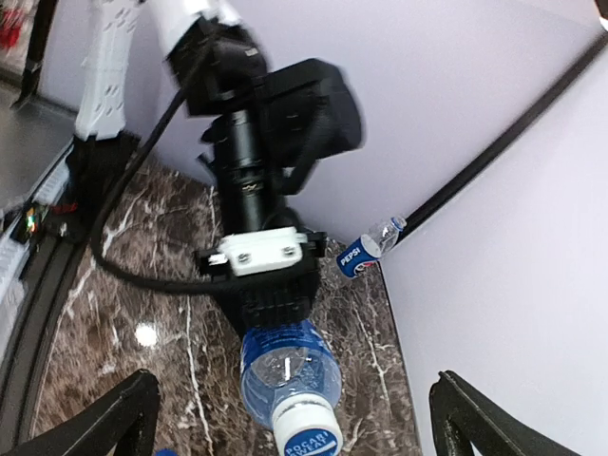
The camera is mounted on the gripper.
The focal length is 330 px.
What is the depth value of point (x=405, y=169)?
0.767 m.
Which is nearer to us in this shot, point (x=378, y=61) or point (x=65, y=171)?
Point (x=65, y=171) is closer.
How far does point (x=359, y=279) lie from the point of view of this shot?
Around 0.811 m.
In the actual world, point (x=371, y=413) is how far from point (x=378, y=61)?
About 0.693 m.
